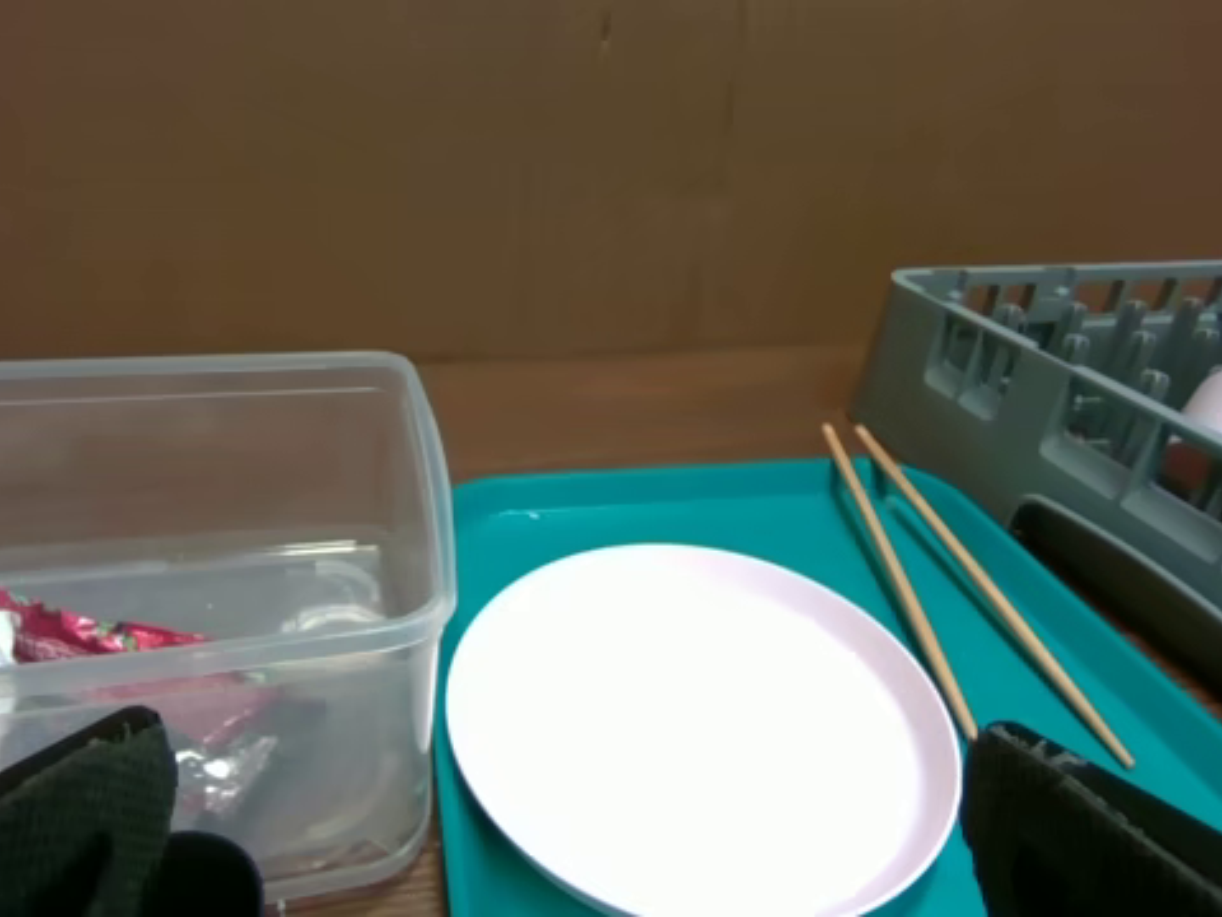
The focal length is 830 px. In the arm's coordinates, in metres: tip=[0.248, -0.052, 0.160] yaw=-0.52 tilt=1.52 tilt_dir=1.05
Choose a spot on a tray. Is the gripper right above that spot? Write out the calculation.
Tray: at (765, 508)
Spot straight below the gripper: below the image
Offset right in the image ≈ 0.119 m
Offset up in the image ≈ 0.326 m
Image right, in the arm's axes = (cos(yaw), sin(yaw)) = (cos(-0.52), sin(-0.52)) = (0.868, -0.497)
Image up, in the arm's axes = (-sin(yaw), cos(yaw)) = (0.497, 0.868)
Move = offset right × image right + offset up × image up = 0.119 × (0.868, -0.497) + 0.326 × (0.497, 0.868) = (0.265, 0.224) m
Goal = tip + move = (0.248, -0.052) + (0.265, 0.224) = (0.513, 0.172) m
Distance to move = √(0.265² + 0.224²) = 0.347 m
Lined up (within 0.02 m)? 0.347 ≥ 0.02, so no
